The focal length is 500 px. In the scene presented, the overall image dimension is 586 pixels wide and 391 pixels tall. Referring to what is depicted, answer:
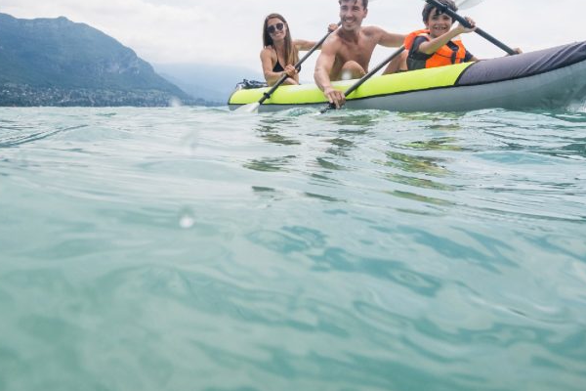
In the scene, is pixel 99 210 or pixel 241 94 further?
pixel 241 94

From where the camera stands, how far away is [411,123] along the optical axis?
22.0 ft

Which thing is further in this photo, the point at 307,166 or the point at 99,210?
the point at 307,166

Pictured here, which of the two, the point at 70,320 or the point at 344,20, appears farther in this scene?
the point at 344,20

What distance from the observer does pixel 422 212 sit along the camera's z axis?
274 centimetres

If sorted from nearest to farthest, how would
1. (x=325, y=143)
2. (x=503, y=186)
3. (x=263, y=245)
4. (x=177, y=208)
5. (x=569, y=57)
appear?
1. (x=263, y=245)
2. (x=177, y=208)
3. (x=503, y=186)
4. (x=325, y=143)
5. (x=569, y=57)

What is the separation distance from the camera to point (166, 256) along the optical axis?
1.91 meters

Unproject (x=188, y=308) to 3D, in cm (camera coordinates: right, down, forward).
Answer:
(-33, 34, 160)

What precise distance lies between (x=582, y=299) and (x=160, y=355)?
1473 mm

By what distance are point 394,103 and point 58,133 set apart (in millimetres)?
5201

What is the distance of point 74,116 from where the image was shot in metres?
10.9

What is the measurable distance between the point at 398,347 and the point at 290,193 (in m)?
1.60

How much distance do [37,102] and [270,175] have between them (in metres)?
81.1

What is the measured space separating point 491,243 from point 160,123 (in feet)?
23.9

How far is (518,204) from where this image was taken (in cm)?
307

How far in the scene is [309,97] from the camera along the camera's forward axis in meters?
9.70

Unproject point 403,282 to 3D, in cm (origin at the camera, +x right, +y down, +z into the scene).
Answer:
(40, 31, 192)

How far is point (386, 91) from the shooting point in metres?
8.29

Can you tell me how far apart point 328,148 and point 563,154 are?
219cm

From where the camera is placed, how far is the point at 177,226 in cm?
227

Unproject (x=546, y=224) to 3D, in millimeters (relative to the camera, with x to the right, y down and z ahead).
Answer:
(1286, 127, 2677)

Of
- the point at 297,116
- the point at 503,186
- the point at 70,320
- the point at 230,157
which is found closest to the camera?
the point at 70,320

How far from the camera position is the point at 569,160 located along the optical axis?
15.1 feet
